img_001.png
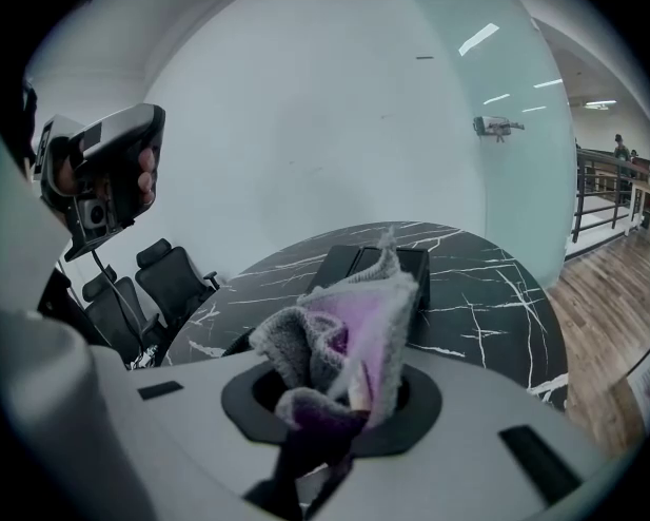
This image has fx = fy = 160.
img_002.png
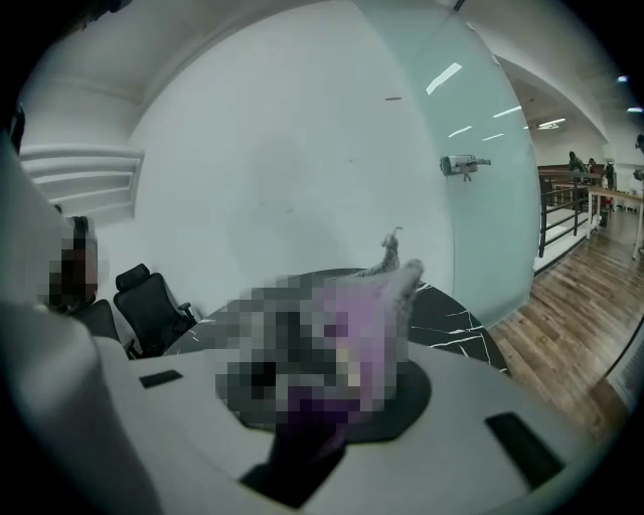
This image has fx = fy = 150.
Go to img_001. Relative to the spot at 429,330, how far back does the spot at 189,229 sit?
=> 1.001 metres
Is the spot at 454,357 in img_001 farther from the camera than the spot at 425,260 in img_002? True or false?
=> false
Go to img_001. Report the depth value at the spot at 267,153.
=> 0.751 metres
